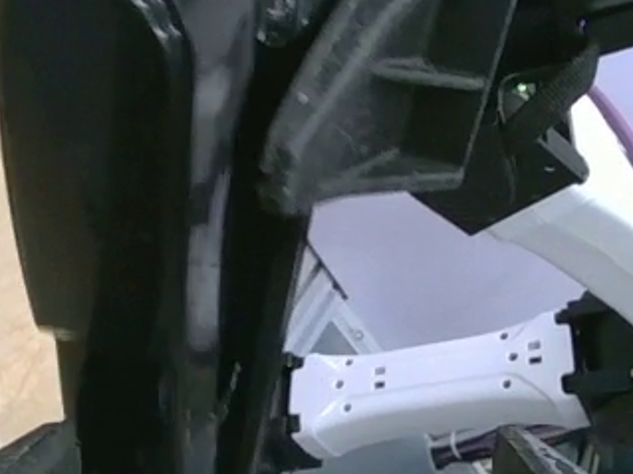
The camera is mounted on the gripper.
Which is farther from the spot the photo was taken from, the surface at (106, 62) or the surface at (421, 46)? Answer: surface at (421, 46)
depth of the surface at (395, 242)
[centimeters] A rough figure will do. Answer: 88
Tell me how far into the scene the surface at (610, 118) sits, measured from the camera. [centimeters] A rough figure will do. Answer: 39
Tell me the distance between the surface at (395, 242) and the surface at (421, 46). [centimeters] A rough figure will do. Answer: 69
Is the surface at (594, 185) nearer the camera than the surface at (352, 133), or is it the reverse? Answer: surface at (352, 133)
